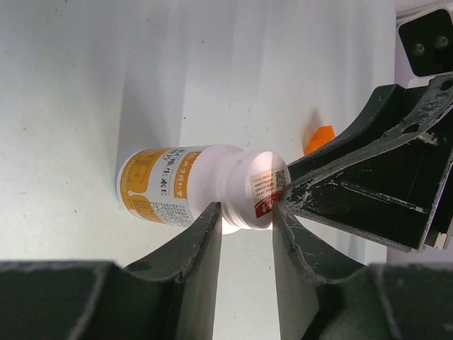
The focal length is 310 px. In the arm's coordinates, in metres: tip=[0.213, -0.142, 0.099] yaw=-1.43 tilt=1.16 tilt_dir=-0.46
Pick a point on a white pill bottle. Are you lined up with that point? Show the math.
White pill bottle: pixel (161, 184)
Spot straight below the gripper: (248, 209)
Gap right in the picture ≈ -0.015 m
Gap up in the picture ≈ 0.011 m
Picture right, in the arm's axes = (cos(yaw), sin(yaw)) = (cos(-1.43), sin(-1.43)) = (0.140, -0.990)
Picture up, in the arm's axes = (-sin(yaw), cos(yaw)) = (0.990, 0.140)
Move = gap right · picture right + gap up · picture up = -0.015 · (0.140, -0.990) + 0.011 · (0.990, 0.140) = (0.009, 0.016) m
New position = tip + move = (0.213, -0.142) + (0.009, 0.016) = (0.222, -0.126) m
Length of the move = √(0.009² + 0.016²) = 0.018 m
Lined up (within 0.02 m)? 0.018 < 0.02, so yes
